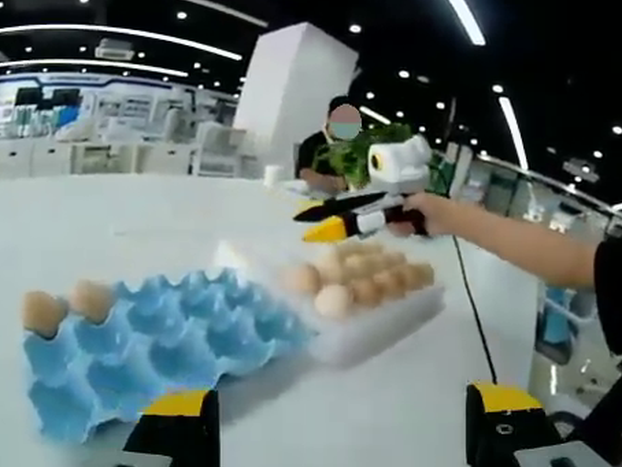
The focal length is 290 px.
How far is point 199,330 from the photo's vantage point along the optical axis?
0.199 m

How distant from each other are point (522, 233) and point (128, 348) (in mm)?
455

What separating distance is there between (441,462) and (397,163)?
0.345 meters

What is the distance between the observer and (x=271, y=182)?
1.226 m

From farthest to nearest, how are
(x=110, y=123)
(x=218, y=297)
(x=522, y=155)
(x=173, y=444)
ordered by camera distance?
(x=522, y=155)
(x=110, y=123)
(x=218, y=297)
(x=173, y=444)

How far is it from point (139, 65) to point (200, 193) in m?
6.478

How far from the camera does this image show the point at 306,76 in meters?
3.259

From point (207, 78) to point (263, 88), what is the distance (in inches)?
119.30

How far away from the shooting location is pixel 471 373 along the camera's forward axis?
0.871 ft

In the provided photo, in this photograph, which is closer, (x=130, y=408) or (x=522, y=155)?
(x=130, y=408)

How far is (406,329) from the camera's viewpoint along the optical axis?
335mm

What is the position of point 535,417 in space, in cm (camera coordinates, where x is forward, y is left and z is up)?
(5.8, -7.1, -5.8)

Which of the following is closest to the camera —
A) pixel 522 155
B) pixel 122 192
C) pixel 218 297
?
pixel 218 297

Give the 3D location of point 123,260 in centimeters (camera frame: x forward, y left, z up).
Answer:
(34.0, 25.9, -3.2)

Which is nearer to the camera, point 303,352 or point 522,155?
point 303,352

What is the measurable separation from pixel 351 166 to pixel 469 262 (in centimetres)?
46.6

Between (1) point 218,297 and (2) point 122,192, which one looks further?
(2) point 122,192

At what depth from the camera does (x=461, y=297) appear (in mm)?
478

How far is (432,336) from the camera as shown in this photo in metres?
0.332

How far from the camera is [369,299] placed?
311 mm

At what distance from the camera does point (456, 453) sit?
0.518 feet

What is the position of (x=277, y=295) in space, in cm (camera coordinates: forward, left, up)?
(29.5, 3.5, -6.3)

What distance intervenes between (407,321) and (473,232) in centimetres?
15.5
